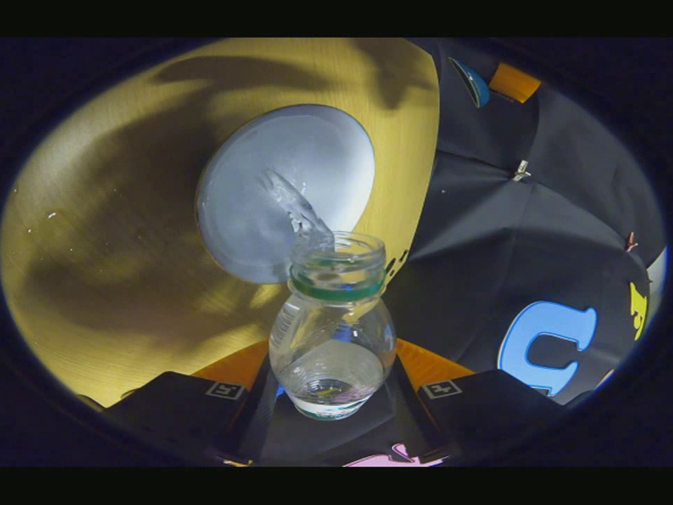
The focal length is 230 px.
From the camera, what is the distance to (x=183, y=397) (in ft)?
0.182

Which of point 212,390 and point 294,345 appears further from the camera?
point 294,345

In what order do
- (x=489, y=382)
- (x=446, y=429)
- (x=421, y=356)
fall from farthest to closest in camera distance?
(x=421, y=356) → (x=489, y=382) → (x=446, y=429)

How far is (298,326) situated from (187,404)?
0.203 ft

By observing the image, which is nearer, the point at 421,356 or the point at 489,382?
the point at 489,382

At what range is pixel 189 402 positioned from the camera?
5.3cm

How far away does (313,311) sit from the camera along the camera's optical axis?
0.093 meters

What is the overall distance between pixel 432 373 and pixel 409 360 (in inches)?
0.68

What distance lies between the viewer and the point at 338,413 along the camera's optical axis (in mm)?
104

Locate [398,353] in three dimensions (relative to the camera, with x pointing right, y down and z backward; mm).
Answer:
(34, 60, -109)

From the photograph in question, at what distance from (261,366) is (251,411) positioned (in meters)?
0.033

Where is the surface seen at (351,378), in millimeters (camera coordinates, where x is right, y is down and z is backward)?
(8, 65, -91)

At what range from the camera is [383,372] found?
0.096 m

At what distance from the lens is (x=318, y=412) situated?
0.101 meters

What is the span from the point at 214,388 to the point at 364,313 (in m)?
0.074

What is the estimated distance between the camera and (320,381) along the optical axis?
91 mm

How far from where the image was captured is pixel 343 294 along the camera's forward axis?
90mm
